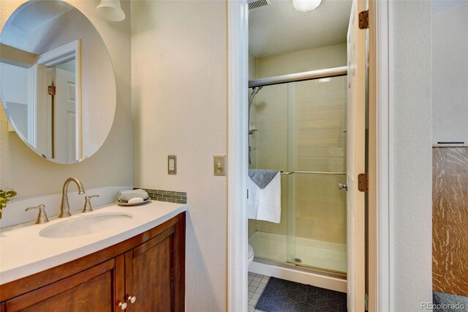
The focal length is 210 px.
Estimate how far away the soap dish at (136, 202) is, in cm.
126.7
